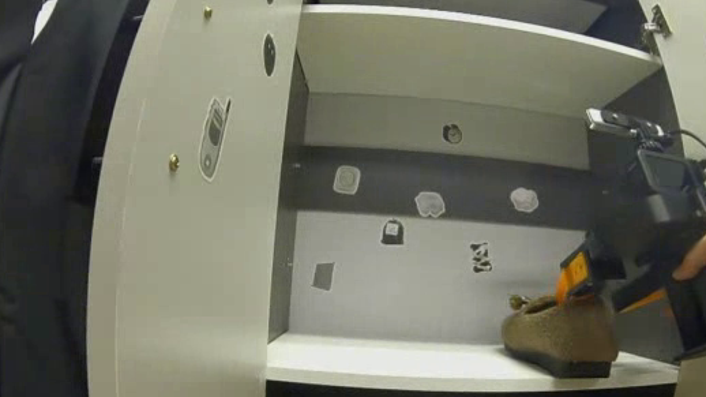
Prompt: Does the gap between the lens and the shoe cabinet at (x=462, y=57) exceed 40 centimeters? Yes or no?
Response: yes

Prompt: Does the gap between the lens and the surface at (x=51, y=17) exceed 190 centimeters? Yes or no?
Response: no

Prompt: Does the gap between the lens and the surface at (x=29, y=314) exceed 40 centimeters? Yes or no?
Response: yes

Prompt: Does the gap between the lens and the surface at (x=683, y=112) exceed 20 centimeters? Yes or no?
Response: yes

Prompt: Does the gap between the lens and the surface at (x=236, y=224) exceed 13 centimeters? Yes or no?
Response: yes

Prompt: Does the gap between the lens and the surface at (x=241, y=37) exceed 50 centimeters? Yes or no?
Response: no

